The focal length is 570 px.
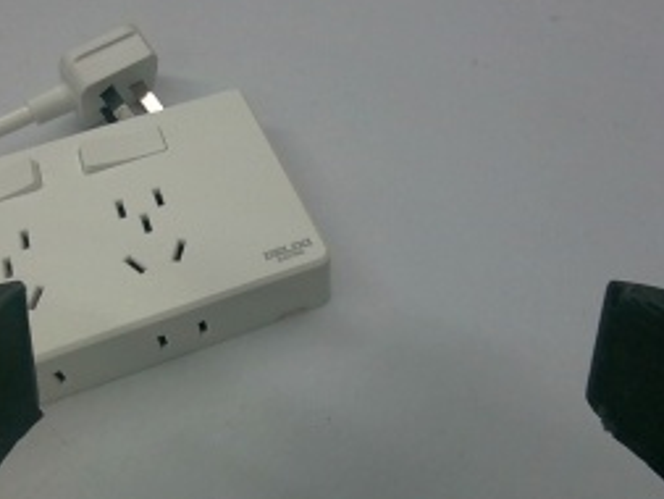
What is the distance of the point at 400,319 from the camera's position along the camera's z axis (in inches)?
7.26

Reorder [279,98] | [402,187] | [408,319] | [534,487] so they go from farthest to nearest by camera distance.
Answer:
1. [279,98]
2. [402,187]
3. [408,319]
4. [534,487]

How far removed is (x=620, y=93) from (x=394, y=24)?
0.100 metres

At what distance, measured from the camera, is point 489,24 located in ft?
0.905

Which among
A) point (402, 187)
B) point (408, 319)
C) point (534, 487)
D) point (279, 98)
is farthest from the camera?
point (279, 98)

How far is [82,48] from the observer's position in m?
0.203

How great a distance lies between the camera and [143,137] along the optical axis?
194 millimetres

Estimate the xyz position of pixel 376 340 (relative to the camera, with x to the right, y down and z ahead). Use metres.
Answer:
(0.013, 0.028, 0.180)

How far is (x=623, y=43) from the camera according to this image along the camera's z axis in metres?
0.269

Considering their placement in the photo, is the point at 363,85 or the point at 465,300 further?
the point at 363,85

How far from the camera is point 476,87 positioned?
25.0cm

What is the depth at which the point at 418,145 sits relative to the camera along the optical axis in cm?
22.9

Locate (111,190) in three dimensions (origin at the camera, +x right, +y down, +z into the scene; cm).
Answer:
(-7.2, -1.9, 18.0)

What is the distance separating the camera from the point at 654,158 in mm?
229

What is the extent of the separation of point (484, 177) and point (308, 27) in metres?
0.116

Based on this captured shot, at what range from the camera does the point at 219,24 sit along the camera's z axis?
27.4cm

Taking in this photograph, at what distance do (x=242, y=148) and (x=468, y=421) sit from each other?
0.111 metres

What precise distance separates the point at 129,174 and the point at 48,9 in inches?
6.30

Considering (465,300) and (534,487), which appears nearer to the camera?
(534,487)

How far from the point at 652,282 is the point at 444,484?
9.7cm

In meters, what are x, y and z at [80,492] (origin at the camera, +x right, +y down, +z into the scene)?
(-0.069, 0.067, 0.148)

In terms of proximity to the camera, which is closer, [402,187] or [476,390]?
[476,390]

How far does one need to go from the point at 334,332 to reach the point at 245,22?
17.1 centimetres
